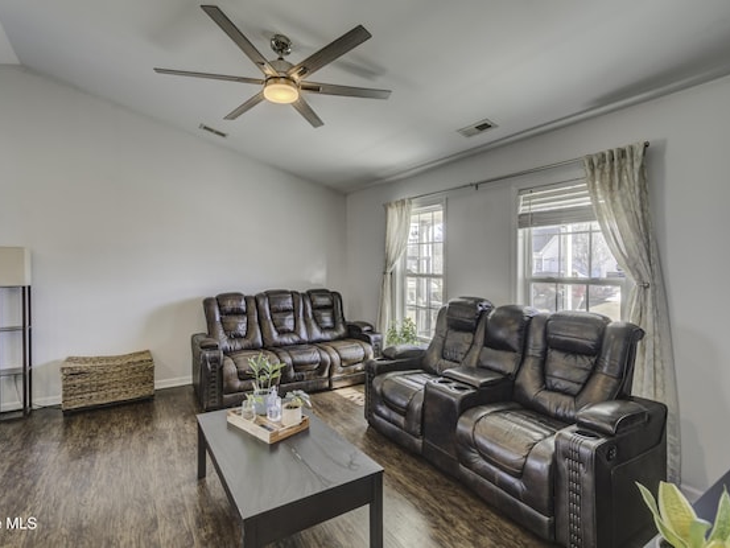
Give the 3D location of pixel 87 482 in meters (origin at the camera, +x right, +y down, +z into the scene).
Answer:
(-1.93, 1.45, 2.49)

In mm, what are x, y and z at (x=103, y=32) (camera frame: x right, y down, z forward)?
(-2119, -1954, 2911)

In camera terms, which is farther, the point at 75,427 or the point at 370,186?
the point at 370,186

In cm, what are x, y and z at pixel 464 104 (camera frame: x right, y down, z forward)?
(80, -138, 311)

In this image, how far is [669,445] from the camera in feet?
8.57

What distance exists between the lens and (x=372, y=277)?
5.56 m

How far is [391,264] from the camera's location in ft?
16.6

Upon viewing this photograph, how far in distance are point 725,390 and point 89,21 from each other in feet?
16.9

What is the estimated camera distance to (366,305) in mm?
5726

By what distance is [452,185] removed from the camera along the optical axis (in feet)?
14.0

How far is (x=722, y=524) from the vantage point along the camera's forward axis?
0.67 metres

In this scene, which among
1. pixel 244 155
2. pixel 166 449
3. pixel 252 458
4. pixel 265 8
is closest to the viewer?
pixel 252 458

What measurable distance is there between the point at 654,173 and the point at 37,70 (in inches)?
225

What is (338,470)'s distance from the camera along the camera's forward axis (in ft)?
6.17

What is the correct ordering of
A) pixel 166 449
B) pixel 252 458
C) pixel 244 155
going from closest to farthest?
1. pixel 252 458
2. pixel 166 449
3. pixel 244 155

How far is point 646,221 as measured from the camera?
107 inches

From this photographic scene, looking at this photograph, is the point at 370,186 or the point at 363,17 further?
the point at 370,186

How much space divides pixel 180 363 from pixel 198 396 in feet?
2.61

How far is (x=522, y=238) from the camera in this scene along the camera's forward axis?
363 centimetres

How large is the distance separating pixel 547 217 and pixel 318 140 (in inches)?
97.9

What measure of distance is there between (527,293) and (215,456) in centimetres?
294

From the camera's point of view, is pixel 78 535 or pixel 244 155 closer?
pixel 78 535

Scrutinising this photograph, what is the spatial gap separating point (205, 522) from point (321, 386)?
2.36m
